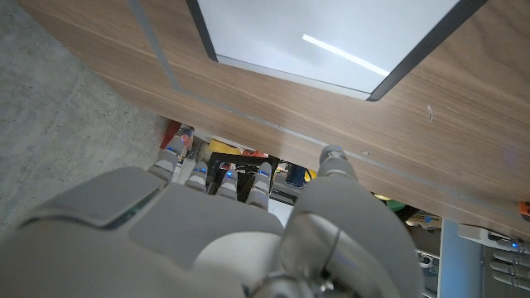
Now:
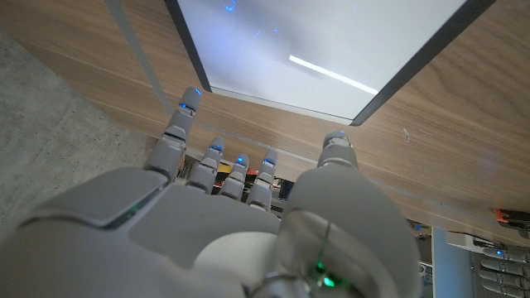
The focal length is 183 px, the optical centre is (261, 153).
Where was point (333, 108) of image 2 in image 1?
[349, 80]
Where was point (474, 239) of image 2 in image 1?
[490, 233]
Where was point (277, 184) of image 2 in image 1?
[285, 168]
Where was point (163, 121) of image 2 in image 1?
[170, 97]
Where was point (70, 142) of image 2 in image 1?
[80, 116]
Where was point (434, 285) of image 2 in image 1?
[439, 276]
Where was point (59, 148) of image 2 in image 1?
[69, 122]
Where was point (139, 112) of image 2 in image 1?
[146, 87]
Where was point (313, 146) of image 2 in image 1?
[324, 125]
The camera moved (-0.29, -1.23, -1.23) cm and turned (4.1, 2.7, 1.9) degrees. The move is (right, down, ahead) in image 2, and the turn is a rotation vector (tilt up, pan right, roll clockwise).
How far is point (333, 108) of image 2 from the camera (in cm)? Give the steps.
In image 1: (349, 80)
Lens distortion: small
Without the rotation = (349, 80) rotated by (-4.1, -2.7, -1.9) degrees = (334, 94)
Disparity in y = 94 - 108 = -14 px
Pixels from centre = 94 - 153 = -59 px
Depth = (focal length * move down - pixels from centre * move ahead) / disparity = (183 * (-1.23) - (-59) * (-1.23)) / (-14) = (-225.09 - 72.57) / (-14) = -297.66 / (-14) = 21.3 cm
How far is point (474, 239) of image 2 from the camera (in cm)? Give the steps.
In image 1: (490, 233)
Lens distortion: small, but non-square pixels can throw off triangulation
Depth by eye ~ 69.6 cm
